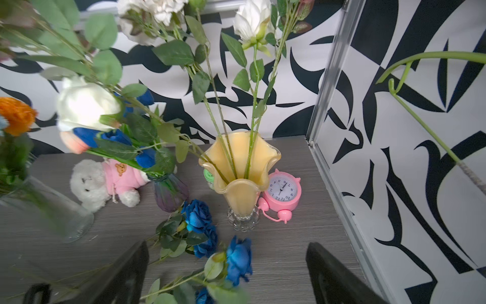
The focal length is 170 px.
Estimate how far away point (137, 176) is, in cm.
51.7
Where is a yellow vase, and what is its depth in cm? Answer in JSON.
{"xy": [242, 185], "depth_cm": 27.6}
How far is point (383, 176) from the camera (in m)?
0.39
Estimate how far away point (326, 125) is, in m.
0.61
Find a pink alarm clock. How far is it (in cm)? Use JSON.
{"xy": [282, 189], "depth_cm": 47.9}
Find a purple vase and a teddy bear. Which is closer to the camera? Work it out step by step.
Purple vase: pixel (171, 191), depth ≈ 44.1 cm
Teddy bear: pixel (105, 182), depth ≈ 49.7 cm
Comparison: 44.1 < 49.7
Answer: purple vase
